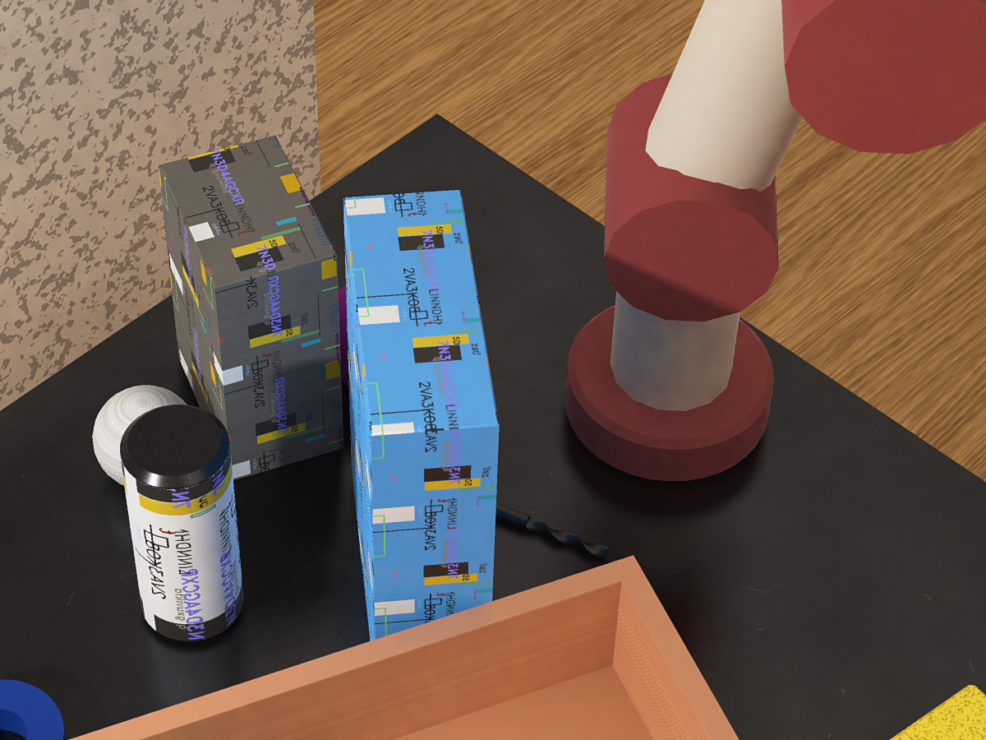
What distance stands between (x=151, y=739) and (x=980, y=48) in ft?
1.642

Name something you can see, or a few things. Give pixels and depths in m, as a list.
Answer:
- can [183,521]: 1.182 m

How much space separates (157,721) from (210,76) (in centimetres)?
54.2

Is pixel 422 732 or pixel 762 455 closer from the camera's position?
pixel 422 732

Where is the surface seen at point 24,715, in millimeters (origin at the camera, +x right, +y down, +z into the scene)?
(-232, 171, 1206)

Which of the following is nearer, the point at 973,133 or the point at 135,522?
the point at 135,522

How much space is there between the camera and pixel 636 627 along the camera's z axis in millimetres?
1199

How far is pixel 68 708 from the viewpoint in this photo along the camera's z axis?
4.042 feet

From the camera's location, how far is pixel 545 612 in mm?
1193

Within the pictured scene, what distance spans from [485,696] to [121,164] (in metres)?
0.482

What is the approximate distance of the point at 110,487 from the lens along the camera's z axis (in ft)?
4.358

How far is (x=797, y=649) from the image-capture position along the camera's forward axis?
4.158 feet

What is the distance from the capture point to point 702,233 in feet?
3.958

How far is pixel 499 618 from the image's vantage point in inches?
46.59

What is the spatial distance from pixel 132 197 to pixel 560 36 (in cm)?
116.2

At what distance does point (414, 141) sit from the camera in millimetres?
1518

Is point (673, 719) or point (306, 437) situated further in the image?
point (306, 437)

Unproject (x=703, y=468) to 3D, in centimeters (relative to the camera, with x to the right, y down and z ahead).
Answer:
(11.5, 5.4, 133.1)
